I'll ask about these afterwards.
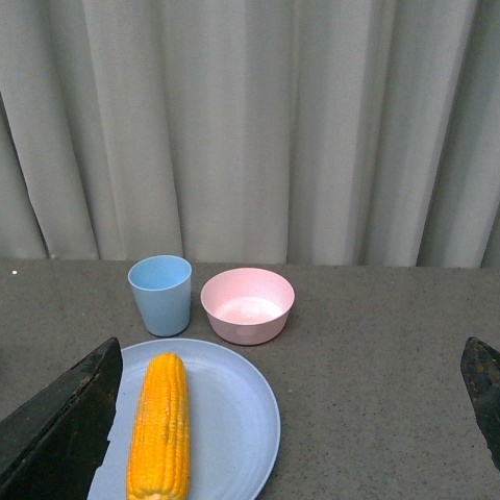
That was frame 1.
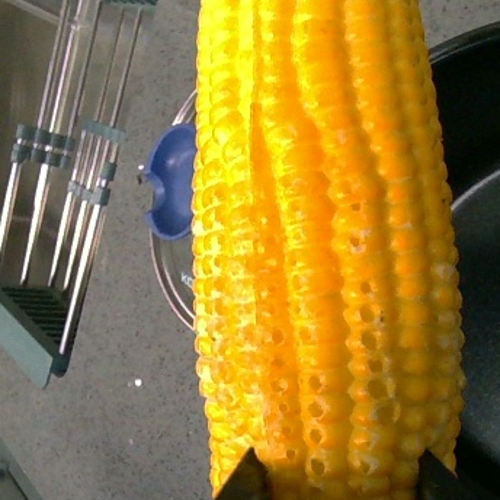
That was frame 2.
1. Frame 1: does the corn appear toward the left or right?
Left
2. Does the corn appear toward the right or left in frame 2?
Right
